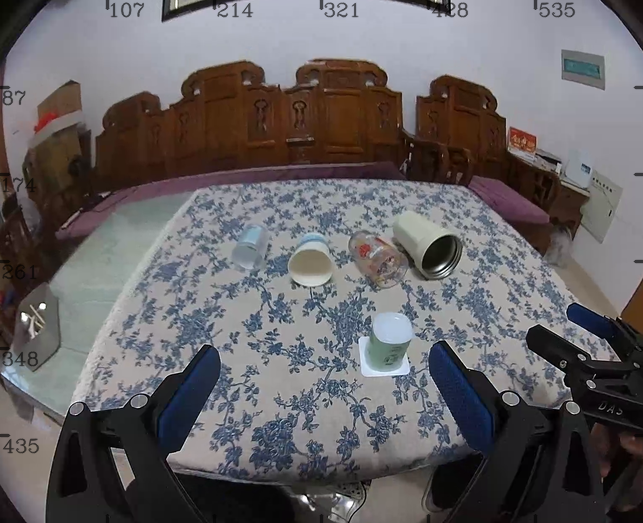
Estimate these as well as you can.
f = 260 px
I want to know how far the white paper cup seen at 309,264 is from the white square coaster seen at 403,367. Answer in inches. 8.3 inches
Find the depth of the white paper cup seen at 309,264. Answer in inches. 16.1 inches
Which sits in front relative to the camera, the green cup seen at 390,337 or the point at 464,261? The green cup seen at 390,337
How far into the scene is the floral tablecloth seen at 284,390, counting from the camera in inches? 10.9 inches
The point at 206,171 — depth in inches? 54.7 inches
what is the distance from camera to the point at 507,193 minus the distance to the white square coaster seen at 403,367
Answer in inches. 33.3 inches
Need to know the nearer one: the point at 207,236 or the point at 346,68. The point at 207,236
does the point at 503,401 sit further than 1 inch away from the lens Yes
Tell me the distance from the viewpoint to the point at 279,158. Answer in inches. 54.7 inches
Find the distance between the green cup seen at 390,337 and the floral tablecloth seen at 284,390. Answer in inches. 5.5 inches
